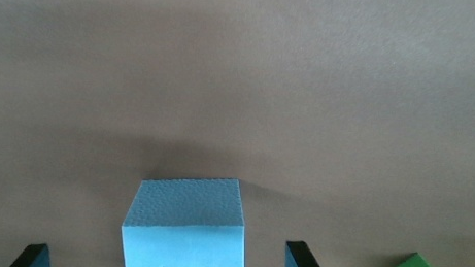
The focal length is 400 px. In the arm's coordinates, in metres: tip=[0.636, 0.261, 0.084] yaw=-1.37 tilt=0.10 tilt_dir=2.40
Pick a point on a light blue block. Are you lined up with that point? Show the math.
Light blue block: at (183, 226)
Where the gripper would land: (180, 199)
Error right in the picture ≈ 0.004 m
Error up in the picture ≈ -0.005 m
Picture right, in the arm's axes = (cos(yaw), sin(yaw)) = (cos(-1.37), sin(-1.37)) = (0.199, -0.980)
Picture up, in the arm's axes = (-sin(yaw), cos(yaw)) = (0.980, 0.199)
Move = error right × picture right + error up × picture up = 0.004 × (0.199, -0.980) + (-0.005) × (0.980, 0.199) = (-0.004, -0.005) m
Target = tip + move = (0.636, 0.261) + (-0.004, -0.005) = (0.632, 0.256) m
Distance to move = √((-0.004)² + (-0.005)²) = 0.006 m
Lined up (within 0.02 m)? 0.006 < 0.02, so yes
